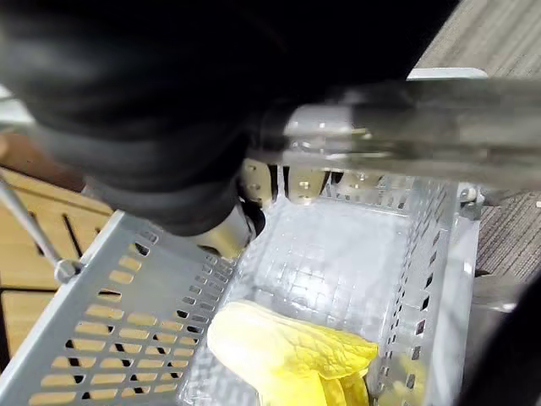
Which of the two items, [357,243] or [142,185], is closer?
[142,185]

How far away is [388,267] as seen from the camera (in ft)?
0.98

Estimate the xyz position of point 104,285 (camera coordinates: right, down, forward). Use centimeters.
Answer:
(-12.7, 5.8, 20.4)

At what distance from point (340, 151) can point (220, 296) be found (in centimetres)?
31.4

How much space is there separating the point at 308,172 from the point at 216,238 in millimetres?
41

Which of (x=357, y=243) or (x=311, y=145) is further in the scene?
(x=357, y=243)

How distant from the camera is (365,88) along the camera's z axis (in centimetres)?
5.8

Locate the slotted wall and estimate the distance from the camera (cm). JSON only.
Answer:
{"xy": [134, 279], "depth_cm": 23.0}

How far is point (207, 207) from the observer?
75mm

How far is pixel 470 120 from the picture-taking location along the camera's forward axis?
0.05 m

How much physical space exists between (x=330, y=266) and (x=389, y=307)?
0.08m

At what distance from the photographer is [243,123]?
6.5 cm

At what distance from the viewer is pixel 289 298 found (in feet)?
1.05

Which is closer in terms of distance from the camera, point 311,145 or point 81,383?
point 311,145

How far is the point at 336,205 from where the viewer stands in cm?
36.2

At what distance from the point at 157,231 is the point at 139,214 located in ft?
0.60

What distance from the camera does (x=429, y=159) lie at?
2.05 inches

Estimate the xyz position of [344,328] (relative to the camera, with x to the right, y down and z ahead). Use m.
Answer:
(0.090, 0.129, 0.285)
